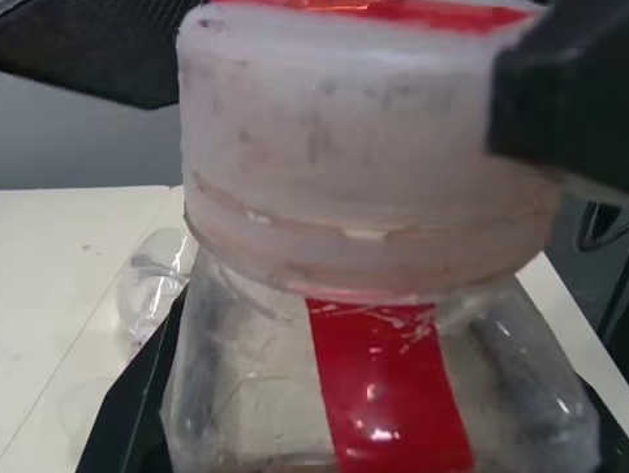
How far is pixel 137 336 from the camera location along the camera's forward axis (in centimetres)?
33.0

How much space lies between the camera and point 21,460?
28.8 cm

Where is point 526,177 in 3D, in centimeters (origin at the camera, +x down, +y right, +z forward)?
(-0.7, 2.6, 6.4)

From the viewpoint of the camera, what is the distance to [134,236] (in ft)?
1.643

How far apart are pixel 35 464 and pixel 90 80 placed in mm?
285

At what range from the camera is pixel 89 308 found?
409 millimetres

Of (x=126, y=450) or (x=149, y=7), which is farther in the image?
(x=149, y=7)

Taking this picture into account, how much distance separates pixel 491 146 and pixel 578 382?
0.126 ft

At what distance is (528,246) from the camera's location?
7.0 centimetres

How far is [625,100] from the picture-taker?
52mm

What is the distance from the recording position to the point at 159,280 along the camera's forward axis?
1.181 feet

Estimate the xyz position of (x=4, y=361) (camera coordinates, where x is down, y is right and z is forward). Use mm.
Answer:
(92, -227, 358)

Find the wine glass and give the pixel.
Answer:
[155,282]

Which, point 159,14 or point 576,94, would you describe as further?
point 159,14

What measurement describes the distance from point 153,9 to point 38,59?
21mm

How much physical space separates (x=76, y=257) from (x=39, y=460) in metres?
0.229

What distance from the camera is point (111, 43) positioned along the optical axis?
85 mm

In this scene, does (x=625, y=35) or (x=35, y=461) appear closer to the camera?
(x=625, y=35)
